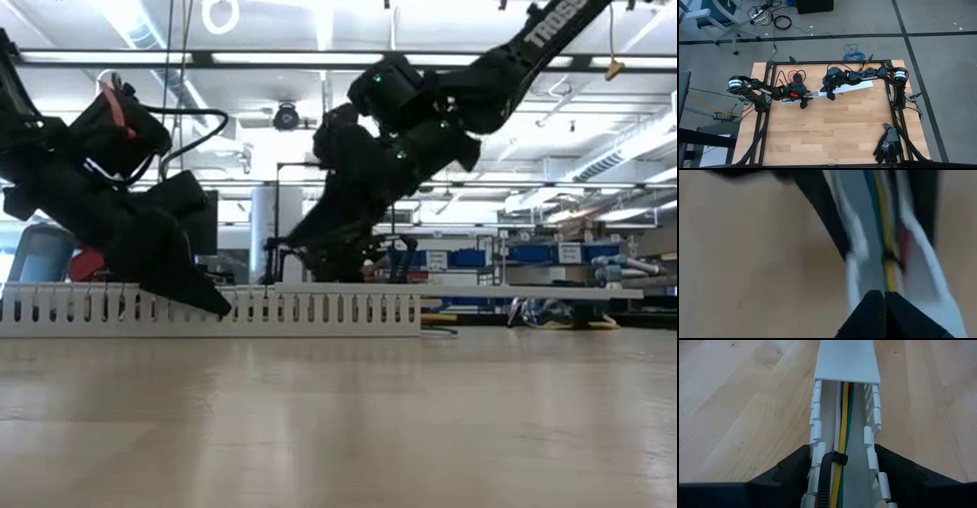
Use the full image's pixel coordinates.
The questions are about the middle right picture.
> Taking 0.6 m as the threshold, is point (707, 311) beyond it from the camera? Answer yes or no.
No
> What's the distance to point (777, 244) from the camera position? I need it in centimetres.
27.9
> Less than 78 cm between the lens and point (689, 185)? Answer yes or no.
Yes
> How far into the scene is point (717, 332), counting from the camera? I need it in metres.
0.244
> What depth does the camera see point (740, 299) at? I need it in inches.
10.1
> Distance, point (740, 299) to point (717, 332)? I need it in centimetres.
2.9
